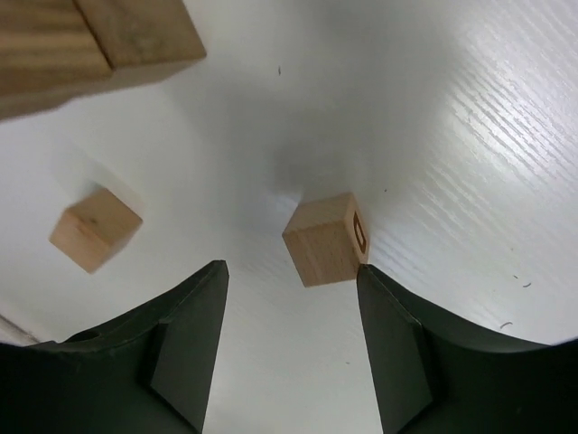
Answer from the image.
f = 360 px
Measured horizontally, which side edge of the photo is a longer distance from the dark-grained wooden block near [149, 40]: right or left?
Right
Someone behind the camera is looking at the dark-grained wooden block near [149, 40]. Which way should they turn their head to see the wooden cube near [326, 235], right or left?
Right
